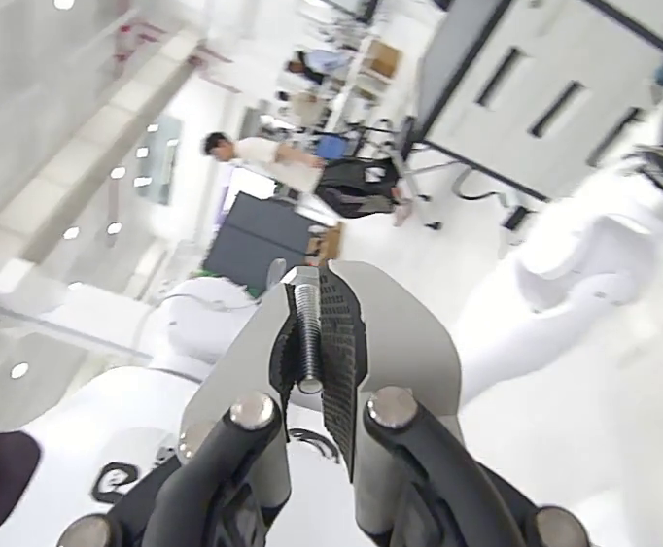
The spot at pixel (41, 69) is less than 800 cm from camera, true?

yes

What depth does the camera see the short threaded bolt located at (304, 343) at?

12.4 cm

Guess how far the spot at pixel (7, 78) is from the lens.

435.4 cm

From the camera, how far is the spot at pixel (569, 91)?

79.9 cm

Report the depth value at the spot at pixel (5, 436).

42.4 cm

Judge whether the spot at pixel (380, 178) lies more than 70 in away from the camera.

yes

